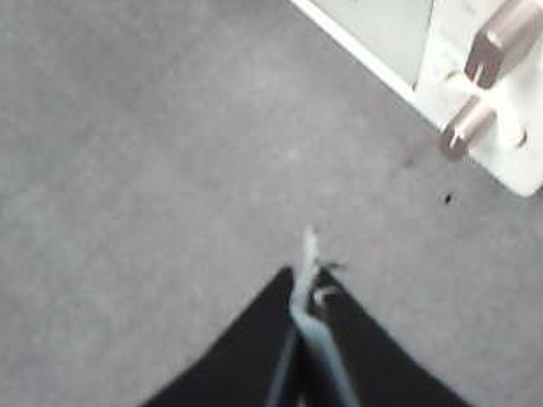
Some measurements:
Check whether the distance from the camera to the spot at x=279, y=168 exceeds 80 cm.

No.

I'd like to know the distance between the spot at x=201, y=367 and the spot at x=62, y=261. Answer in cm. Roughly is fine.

The spot at x=201, y=367 and the spot at x=62, y=261 sit about 28 cm from each other.

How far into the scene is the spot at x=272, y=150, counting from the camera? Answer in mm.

Seen from the camera, the spot at x=272, y=150 lies at a depth of 370 mm.

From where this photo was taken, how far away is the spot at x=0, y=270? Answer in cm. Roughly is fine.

From where the picture was taken, the spot at x=0, y=270 is about 37 cm away.

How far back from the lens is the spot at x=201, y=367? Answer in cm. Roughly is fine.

From where the picture was taken, the spot at x=201, y=367 is about 10 cm away.

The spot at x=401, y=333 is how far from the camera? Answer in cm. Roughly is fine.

In camera coordinates, the spot at x=401, y=333 has a depth of 35 cm.

